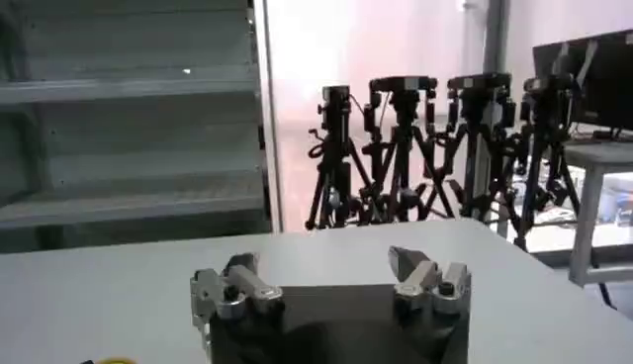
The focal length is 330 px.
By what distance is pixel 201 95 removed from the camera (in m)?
1.29

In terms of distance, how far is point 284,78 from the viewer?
143.5 centimetres

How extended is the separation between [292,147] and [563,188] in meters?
1.04

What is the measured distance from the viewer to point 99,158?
130.9cm

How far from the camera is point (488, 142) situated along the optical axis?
1233mm

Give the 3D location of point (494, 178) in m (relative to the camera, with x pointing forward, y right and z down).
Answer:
(1.185, 0.631, -0.036)

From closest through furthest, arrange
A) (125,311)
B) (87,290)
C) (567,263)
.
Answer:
(125,311), (87,290), (567,263)

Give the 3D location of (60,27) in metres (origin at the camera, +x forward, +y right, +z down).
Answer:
(1.217, -0.975, -0.604)

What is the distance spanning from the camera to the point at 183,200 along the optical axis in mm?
1058

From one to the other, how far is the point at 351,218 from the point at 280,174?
41.7cm

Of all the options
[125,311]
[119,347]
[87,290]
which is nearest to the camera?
[119,347]

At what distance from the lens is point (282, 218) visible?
146.7cm

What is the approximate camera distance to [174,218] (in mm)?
1368

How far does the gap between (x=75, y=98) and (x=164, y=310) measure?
2.799 ft

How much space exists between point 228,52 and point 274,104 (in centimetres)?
27.4

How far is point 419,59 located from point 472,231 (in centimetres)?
122.8

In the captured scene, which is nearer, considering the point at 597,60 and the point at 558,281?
the point at 558,281

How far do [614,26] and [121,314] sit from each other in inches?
90.43

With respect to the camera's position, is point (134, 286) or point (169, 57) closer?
point (134, 286)

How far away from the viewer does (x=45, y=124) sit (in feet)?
4.14

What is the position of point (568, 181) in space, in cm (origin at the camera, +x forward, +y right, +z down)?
(121.7, 93.0, -2.6)

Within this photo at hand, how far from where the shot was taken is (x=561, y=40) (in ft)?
5.26

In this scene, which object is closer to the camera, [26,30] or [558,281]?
[558,281]
